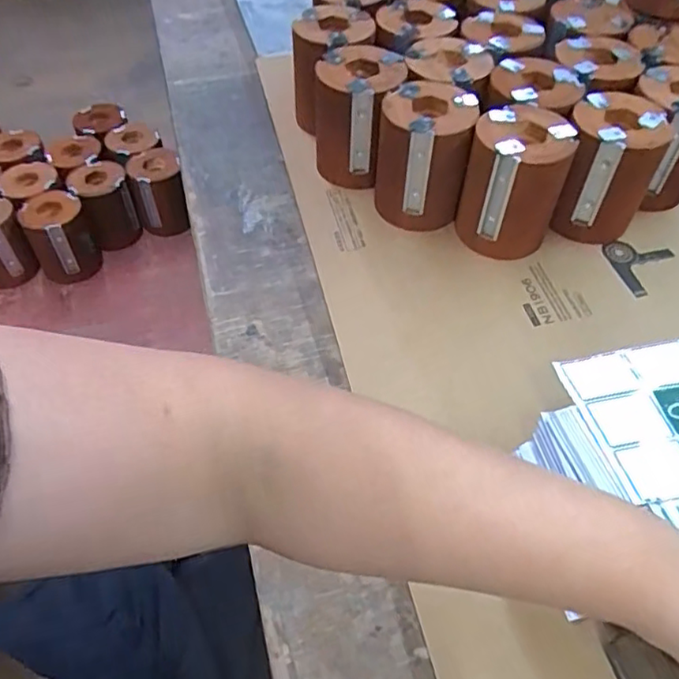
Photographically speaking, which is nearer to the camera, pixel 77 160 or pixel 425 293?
pixel 425 293

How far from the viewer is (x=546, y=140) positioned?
1.570 ft

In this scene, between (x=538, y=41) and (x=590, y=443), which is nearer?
(x=590, y=443)

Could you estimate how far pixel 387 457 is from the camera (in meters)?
0.234

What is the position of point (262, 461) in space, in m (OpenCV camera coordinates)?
(-0.028, 0.044, 0.219)

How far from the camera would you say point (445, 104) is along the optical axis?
0.504m

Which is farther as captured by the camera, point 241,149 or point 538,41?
point 241,149

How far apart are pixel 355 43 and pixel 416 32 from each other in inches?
2.43

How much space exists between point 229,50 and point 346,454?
0.714 m

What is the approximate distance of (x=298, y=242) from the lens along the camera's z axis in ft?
1.859

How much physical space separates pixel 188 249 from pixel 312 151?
1.120ft

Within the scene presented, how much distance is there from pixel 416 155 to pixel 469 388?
194 millimetres

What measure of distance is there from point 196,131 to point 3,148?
0.415 m

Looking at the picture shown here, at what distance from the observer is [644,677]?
0.301m

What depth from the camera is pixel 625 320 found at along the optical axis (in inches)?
19.52

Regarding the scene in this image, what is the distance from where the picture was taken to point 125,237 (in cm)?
88.0

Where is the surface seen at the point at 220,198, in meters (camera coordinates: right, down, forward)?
(-0.117, -0.139, 0.603)

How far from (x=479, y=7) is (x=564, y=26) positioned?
0.090 m

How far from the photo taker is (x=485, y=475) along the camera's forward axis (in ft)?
0.801

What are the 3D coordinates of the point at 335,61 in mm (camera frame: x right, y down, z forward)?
(-4, -248, 547)

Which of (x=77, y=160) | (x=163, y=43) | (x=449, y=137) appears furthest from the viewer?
(x=77, y=160)

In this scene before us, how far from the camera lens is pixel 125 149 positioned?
0.882 metres

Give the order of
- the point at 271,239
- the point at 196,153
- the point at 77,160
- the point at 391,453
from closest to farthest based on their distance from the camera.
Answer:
1. the point at 391,453
2. the point at 271,239
3. the point at 196,153
4. the point at 77,160
